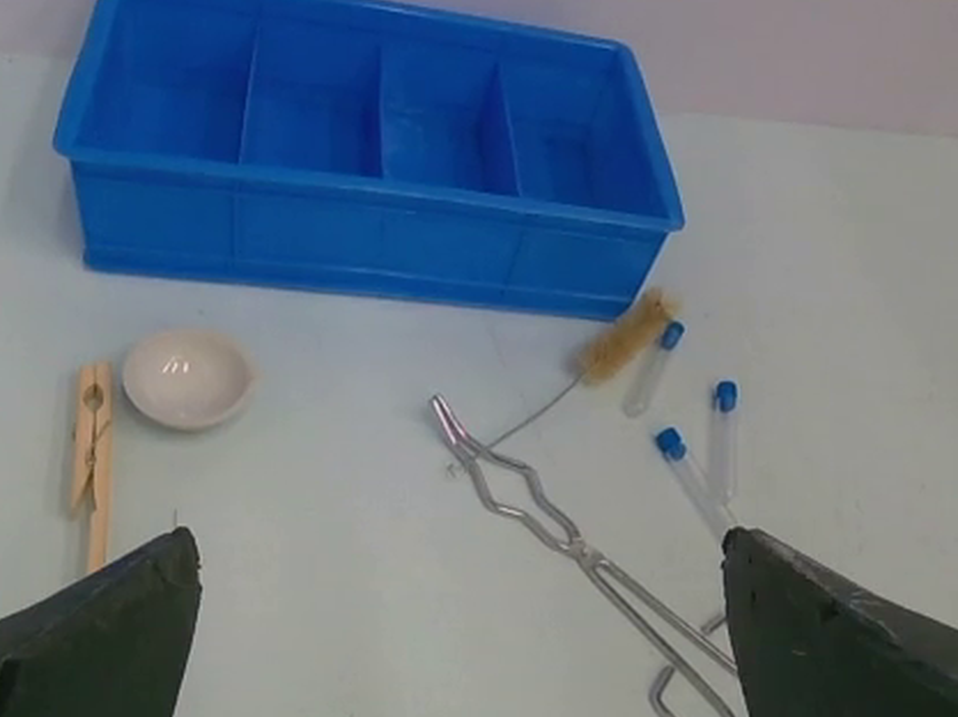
Prompt: Reading the image from its top edge downward, does the wooden peg at pixel [93, 444] come after the tan bristle brush at pixel [630, 334]?
Options: no | yes
Response: yes

Prompt: Looking from the camera, on which side of the wooden peg at pixel [93, 444] would you fail to find the tan bristle brush at pixel [630, 334], left or right?
Options: right | left
Response: left

Prompt: Which would less easily pass through a narrow gap, the large blue divided bin at pixel [368, 237] or the white round dish at pixel [184, 380]?
Options: the large blue divided bin | the white round dish
Response: the large blue divided bin

Prompt: If the ratio of the length of the large blue divided bin at pixel [368, 237] to the length of the white round dish at pixel [184, 380] were reported as less than 1, would that be an error?
Options: no | yes
Response: yes

